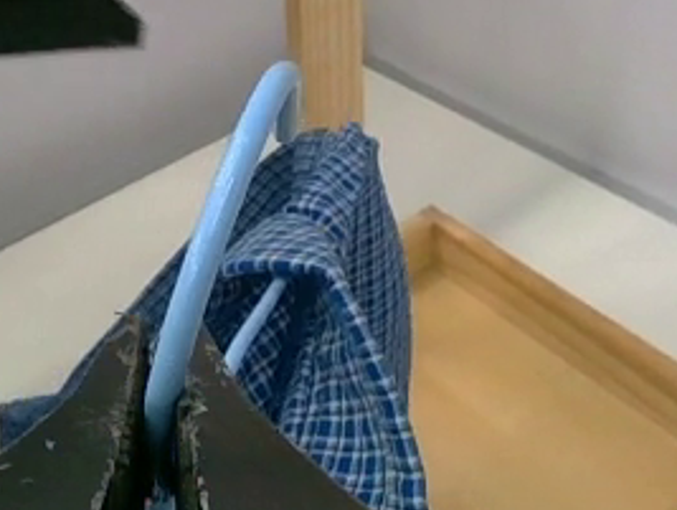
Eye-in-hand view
Question: How far apart are the surface at (556, 384) and the surface at (77, 13) in real space, point to point? Tell me briefly.
Answer: Approximately 48.0 cm.

Question: How far apart are the surface at (102, 176) and the surface at (391, 11) in real space, point to point? Tell me briefly.
Answer: Approximately 35.2 cm.

Question: How far apart are the surface at (166, 82) and the surface at (31, 305) in real space, point to point? Tell me briefly.
Answer: Approximately 30.0 cm.

Question: What's the distance from my viewpoint to the surface at (102, 176)? Tell me briefly.
Answer: Estimated at 100.4 cm.

Question: How much greater is the camera distance to the surface at (166, 82) than to the surface at (31, 305)? Tell me briefly.
Answer: Approximately 18.7 cm.

